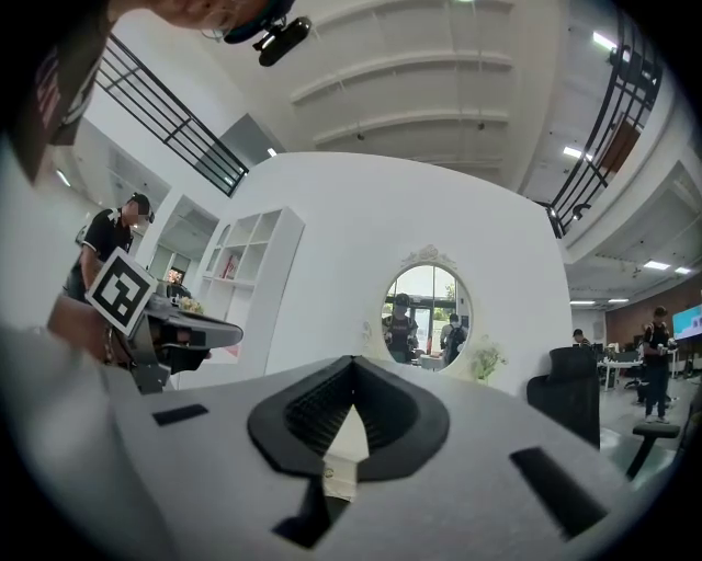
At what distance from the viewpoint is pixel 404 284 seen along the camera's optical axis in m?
0.897

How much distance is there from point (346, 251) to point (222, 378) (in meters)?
1.106

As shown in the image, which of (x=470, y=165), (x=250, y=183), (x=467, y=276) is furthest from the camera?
(x=470, y=165)

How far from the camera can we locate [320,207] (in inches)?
54.54

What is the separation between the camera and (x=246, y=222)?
139.0 cm

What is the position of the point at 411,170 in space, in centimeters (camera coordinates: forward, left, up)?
(120.6, -48.7, 87.8)

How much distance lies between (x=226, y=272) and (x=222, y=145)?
313.0 cm

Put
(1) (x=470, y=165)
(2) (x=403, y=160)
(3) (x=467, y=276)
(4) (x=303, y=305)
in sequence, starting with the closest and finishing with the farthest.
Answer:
1. (3) (x=467, y=276)
2. (4) (x=303, y=305)
3. (2) (x=403, y=160)
4. (1) (x=470, y=165)

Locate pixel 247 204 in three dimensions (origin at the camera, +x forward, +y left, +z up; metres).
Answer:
(2.049, 1.546, 1.028)

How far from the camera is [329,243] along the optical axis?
118.9 centimetres

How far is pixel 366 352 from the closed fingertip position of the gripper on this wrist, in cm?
77.2

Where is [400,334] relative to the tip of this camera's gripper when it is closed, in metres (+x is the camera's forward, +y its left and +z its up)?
(0.700, -0.251, -0.257)

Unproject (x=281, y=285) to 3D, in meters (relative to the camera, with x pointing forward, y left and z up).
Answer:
(1.163, 0.537, -0.078)

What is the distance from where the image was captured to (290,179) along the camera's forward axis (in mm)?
1831

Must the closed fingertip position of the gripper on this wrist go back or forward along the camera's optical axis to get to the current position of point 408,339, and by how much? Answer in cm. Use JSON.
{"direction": "forward", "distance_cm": 68.1}

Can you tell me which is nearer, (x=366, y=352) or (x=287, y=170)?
(x=366, y=352)

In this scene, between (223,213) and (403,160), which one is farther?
(223,213)

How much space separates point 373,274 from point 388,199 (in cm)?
59.8

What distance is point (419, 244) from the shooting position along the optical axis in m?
0.941

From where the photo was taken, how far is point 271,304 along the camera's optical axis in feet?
3.537

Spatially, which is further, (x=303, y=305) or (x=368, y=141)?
(x=368, y=141)

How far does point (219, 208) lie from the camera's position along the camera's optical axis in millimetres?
2373

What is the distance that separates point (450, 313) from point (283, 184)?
2.207 meters

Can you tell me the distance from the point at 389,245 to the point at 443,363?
0.723 meters

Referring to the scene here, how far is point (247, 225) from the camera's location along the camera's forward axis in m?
1.408

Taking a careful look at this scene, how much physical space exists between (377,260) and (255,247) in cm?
93.2

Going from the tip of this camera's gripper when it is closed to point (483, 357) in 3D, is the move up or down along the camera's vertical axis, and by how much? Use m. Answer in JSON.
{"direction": "down", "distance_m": 0.285}
